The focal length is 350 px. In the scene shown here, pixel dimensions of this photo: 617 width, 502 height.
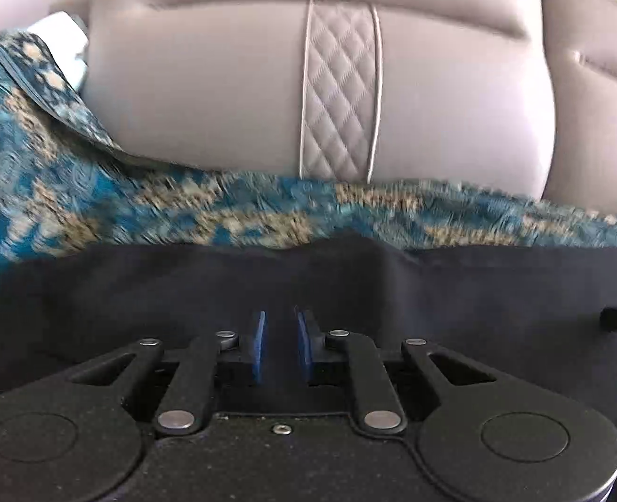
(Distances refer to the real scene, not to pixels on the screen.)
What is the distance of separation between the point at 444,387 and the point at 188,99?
40.1 centimetres

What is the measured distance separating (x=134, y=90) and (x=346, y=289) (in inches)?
14.08

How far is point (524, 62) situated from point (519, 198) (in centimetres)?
19.1

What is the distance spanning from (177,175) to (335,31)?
0.819 ft

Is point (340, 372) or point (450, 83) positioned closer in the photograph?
point (340, 372)

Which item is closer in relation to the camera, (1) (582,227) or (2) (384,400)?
(2) (384,400)

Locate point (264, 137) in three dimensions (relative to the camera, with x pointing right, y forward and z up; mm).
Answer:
(-49, 383, 128)

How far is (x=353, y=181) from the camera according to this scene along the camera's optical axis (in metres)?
0.407

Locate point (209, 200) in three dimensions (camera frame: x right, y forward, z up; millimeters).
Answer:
(-106, 368, 54)

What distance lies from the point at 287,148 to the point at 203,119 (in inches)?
4.11

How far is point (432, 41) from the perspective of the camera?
354mm

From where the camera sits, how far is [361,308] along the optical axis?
21.5 cm

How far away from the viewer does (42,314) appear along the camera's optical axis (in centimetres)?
19.7

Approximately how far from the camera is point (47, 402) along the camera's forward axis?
0.056 m

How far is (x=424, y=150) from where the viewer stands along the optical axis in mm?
390

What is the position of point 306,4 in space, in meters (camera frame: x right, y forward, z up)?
(0.003, 0.352, 0.295)

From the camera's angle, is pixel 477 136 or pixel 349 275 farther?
pixel 477 136

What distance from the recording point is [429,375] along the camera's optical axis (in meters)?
0.080

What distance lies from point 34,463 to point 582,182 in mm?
623

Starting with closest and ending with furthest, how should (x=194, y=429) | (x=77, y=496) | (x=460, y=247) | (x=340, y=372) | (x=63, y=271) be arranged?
1. (x=77, y=496)
2. (x=194, y=429)
3. (x=340, y=372)
4. (x=63, y=271)
5. (x=460, y=247)

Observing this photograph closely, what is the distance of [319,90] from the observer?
14.25 inches

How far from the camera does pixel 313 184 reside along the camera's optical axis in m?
0.392

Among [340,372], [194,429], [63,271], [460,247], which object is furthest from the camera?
[460,247]
